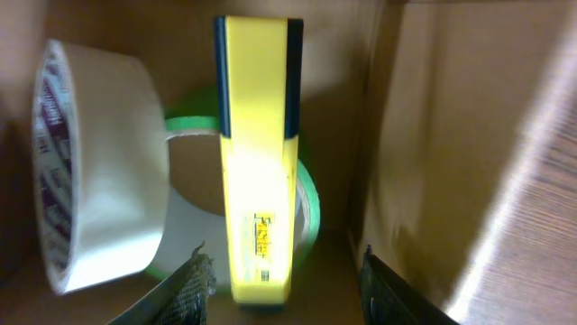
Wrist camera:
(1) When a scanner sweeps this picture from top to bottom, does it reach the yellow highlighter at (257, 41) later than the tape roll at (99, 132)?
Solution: No.
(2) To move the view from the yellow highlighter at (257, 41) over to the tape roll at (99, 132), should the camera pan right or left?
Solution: Left.
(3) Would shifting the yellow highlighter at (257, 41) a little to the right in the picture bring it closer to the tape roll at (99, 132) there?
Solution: No.
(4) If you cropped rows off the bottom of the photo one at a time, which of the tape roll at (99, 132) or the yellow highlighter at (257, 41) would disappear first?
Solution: The tape roll.
